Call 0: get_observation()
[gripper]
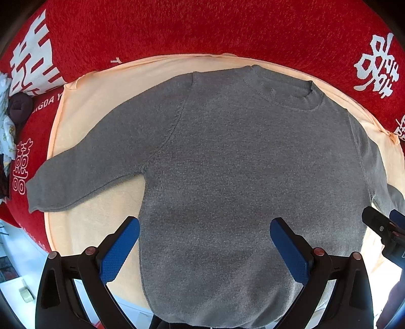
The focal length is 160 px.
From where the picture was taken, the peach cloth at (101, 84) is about 26.2 cm away.
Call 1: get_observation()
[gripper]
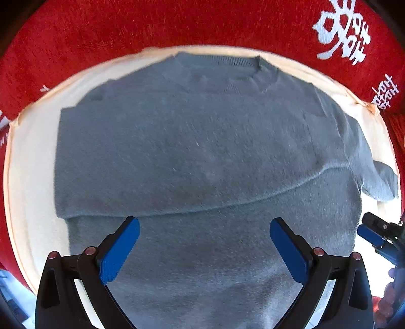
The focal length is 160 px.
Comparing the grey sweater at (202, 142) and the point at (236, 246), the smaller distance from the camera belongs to the point at (236, 246).
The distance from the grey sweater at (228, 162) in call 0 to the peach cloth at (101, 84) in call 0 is 33.5 cm.
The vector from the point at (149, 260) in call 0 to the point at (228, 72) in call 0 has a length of 31.6 cm.
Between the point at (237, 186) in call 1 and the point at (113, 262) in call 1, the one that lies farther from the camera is the point at (237, 186) in call 1.
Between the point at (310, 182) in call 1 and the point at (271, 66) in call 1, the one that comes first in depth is the point at (310, 182) in call 1.
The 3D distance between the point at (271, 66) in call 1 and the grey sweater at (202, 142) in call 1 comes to 17.4 cm.
